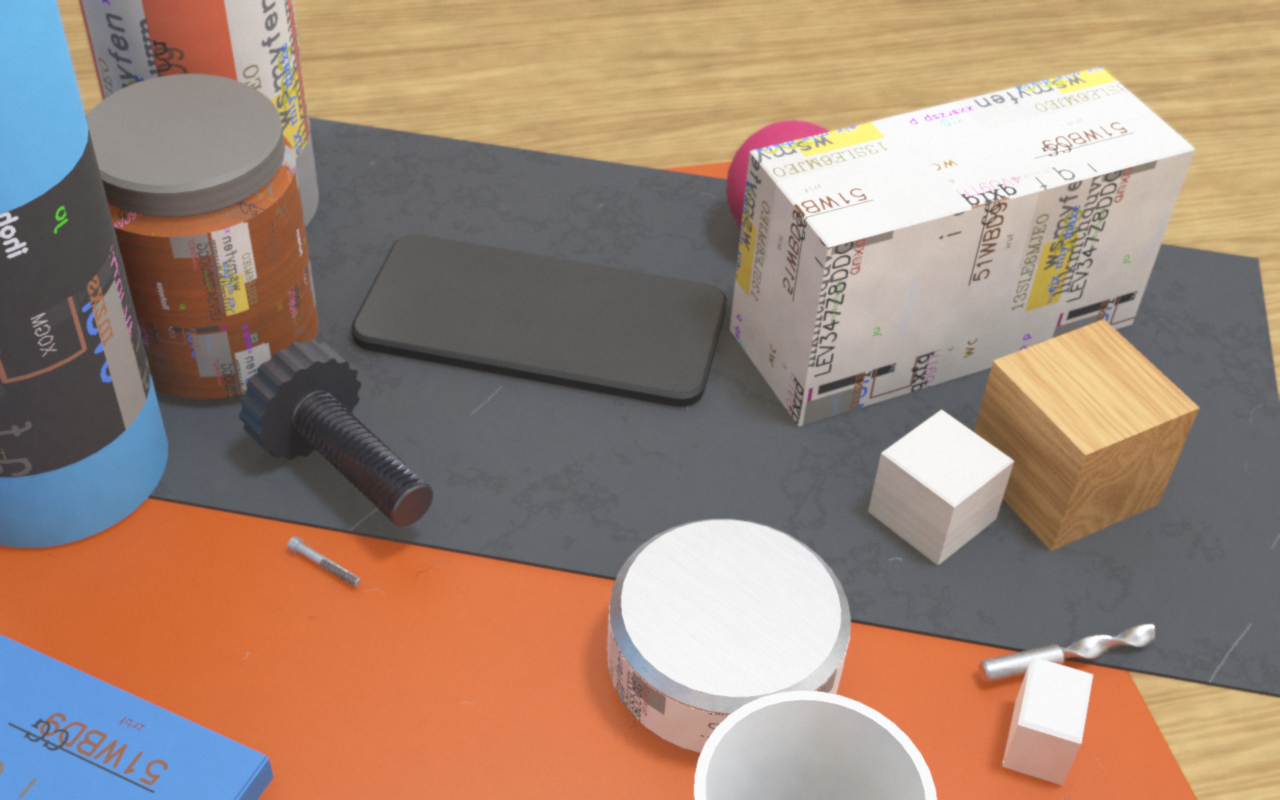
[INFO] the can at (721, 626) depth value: 0.537 meters
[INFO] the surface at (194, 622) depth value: 0.574 meters
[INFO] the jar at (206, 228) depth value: 0.585 meters
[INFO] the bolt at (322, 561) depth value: 0.591 meters
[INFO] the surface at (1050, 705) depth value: 0.529 meters
